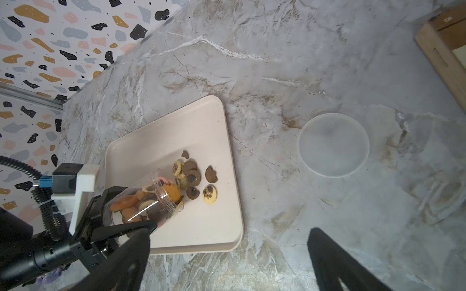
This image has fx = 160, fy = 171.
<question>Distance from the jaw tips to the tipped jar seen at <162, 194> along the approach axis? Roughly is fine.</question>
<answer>~15 cm</answer>
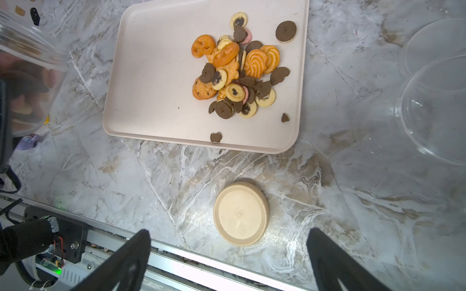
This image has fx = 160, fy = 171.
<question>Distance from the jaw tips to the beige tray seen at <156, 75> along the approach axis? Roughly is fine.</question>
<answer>~28 cm</answer>
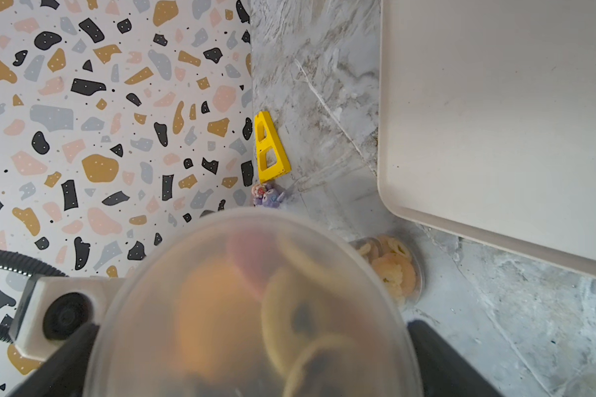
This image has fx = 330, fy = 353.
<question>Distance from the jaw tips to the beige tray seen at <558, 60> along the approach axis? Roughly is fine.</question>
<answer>~20 cm</answer>
